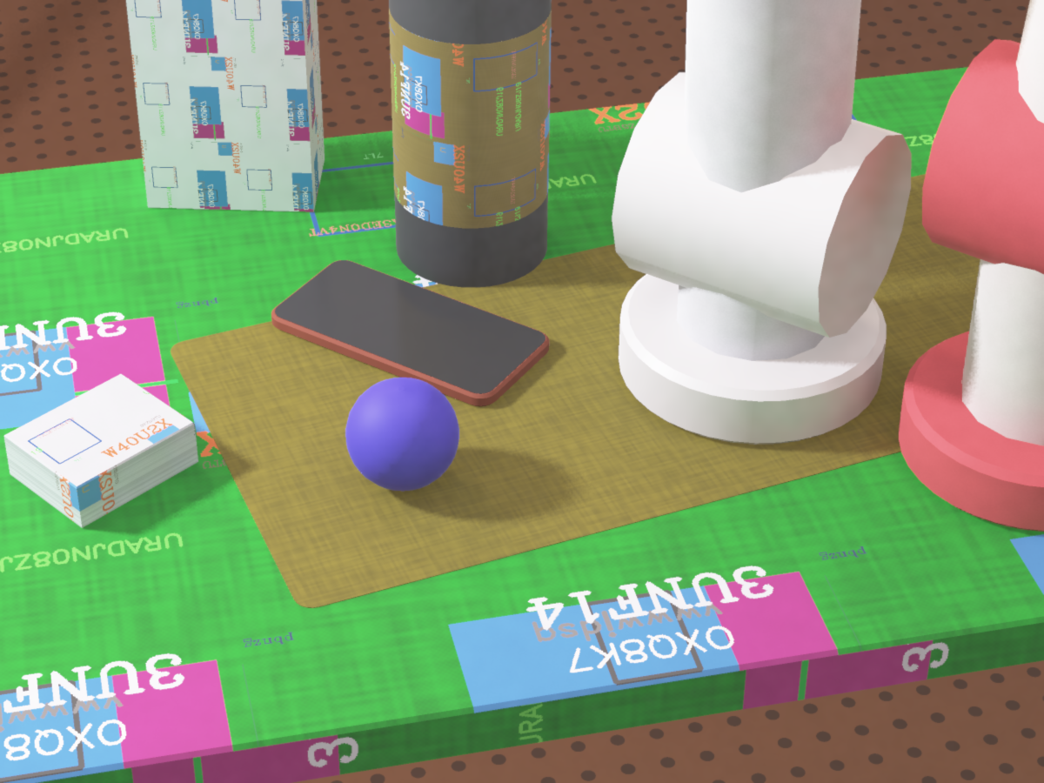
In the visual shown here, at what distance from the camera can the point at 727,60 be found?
1.102 m

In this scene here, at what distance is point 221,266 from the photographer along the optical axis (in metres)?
1.333

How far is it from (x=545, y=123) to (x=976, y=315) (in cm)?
27.7

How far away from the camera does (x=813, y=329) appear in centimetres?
117.1

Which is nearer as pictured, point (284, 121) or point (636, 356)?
point (636, 356)

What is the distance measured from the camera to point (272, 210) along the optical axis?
54.30 inches

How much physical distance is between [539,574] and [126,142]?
7.427 feet

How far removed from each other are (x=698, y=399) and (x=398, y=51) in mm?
251

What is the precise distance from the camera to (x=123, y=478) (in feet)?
3.781

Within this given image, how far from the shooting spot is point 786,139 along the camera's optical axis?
44.13 inches

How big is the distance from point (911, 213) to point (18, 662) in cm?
60.5

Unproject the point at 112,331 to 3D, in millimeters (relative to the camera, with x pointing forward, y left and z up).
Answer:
(1281, 226, 33)

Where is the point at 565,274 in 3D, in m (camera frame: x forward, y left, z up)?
(1.329, -0.025, 0.067)

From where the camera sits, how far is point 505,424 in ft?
3.988

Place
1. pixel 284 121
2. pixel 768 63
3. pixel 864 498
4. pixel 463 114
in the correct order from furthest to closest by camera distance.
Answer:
1. pixel 284 121
2. pixel 463 114
3. pixel 864 498
4. pixel 768 63

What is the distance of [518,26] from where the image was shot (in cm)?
122.7

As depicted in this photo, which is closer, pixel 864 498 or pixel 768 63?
pixel 768 63
